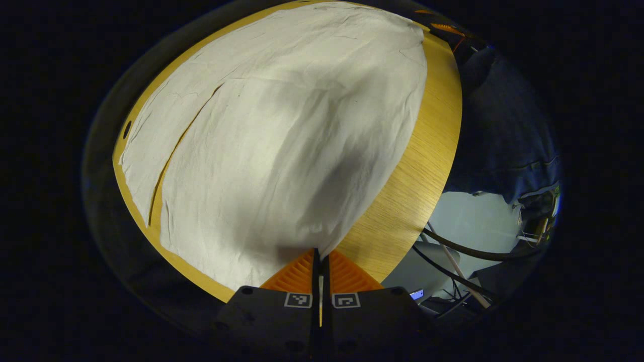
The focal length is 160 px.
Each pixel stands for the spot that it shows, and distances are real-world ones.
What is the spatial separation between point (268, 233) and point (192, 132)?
0.497 feet

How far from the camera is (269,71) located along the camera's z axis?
0.416 feet

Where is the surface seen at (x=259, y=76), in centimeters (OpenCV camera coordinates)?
(-6.7, -13.1, 12.7)

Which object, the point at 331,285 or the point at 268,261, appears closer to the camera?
the point at 331,285

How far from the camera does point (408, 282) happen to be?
44.9 cm

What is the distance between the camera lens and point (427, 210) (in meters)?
0.134

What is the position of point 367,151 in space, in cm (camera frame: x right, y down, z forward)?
(3.8, -3.2, 13.0)

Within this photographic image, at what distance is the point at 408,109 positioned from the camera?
0.416 ft

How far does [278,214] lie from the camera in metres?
0.133

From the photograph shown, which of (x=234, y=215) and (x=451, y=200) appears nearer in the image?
(x=234, y=215)

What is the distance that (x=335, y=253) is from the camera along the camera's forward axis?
124mm

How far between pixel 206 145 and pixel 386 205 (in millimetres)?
187

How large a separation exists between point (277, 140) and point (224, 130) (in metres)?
0.060

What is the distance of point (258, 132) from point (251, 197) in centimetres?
6.6

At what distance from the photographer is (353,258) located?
136mm

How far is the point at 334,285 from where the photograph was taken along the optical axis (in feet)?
0.262

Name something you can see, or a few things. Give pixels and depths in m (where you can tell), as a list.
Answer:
- wooden table (417, 176): 0.132 m
- pale floor (468, 225)

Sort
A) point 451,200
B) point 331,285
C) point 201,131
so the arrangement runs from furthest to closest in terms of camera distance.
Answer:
1. point 451,200
2. point 201,131
3. point 331,285
